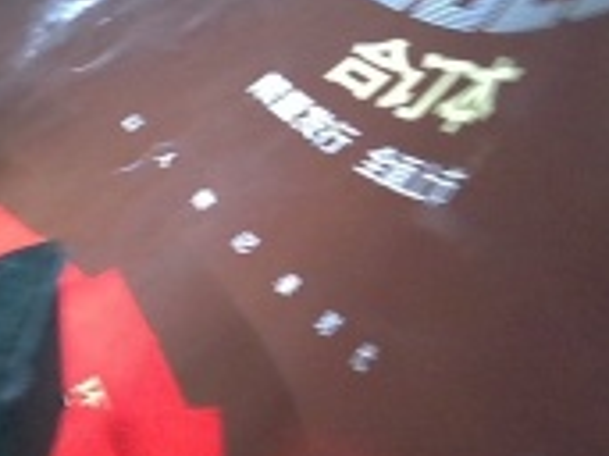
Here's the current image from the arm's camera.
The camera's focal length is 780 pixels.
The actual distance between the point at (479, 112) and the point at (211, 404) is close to 6.5cm.
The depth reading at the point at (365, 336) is 11.6cm.
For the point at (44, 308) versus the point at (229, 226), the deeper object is the point at (229, 226).
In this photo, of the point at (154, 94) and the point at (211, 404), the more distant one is the point at (154, 94).
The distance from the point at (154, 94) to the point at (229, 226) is 3.5cm.
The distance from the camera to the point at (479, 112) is 13.5cm.
